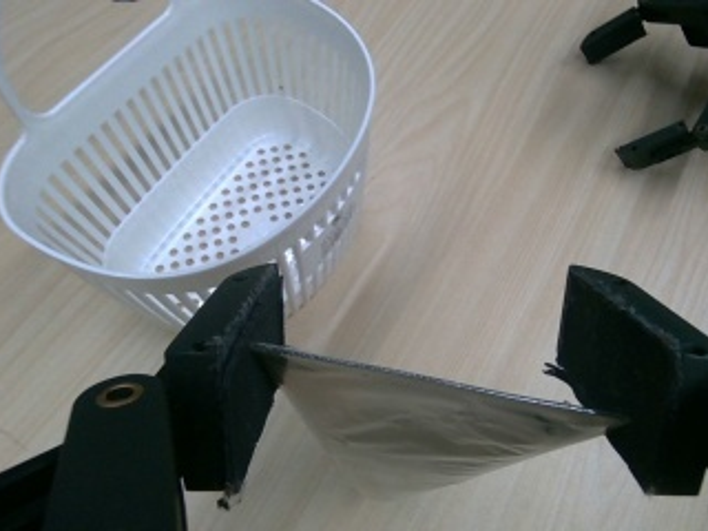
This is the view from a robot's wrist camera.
Need depth of the tabletop at (532, 186) from the camera. Measure in inches. A rough figure will do. Say it as you would aloud.
twelve inches

Need depth of the white basket at (186, 167) from the camera. Measure in inches. A rough figure will do. Say it as you would aloud.
eleven inches

Need depth of the spot at pixel (63, 147) from the camera. Measure in inches. A rough figure will do. Say it as you would aloud.
eight inches

Need depth of the spot at pixel (43, 91) from the camera. Measure in inches. A rough figure will do. Say it as you would aloud.
thirteen inches

Need depth of the spot at pixel (131, 98) from the camera. Measure in inches. A rough figure will do. Say it as you would aloud.
nine inches

Need depth of the spot at pixel (34, 186) from the camera. Measure in inches. A rough figure will do. Say it as you would aloud.
eight inches

Roughly how far is the white basket at (186, 167) from the tabletop at (532, 186) in the actual scene (inches)? A rough figure will do. Say it as you would aloud.
eight inches

What's the z-distance of the spot at pixel (149, 120) from the camera (inches)? A rough figure will do. Say it as you would aloud.
nine inches

